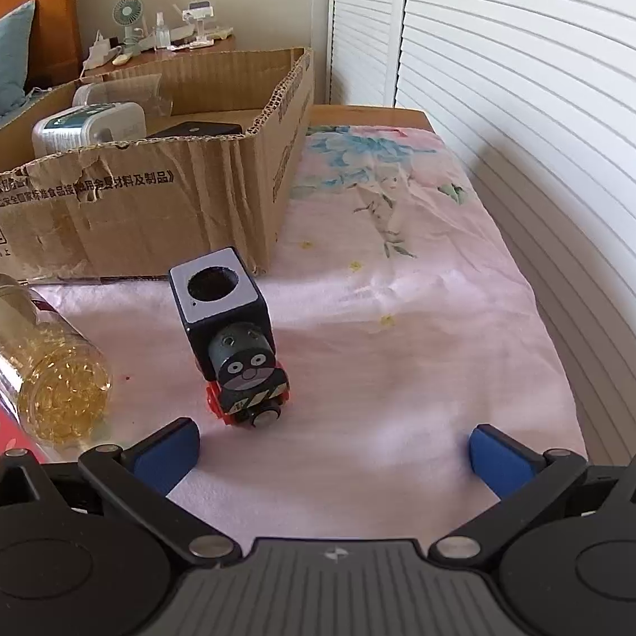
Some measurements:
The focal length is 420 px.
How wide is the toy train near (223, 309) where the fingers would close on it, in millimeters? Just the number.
27
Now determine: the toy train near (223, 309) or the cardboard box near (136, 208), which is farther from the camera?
cardboard box
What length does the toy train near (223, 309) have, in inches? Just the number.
2.5
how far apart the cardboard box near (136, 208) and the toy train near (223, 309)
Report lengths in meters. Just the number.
0.083
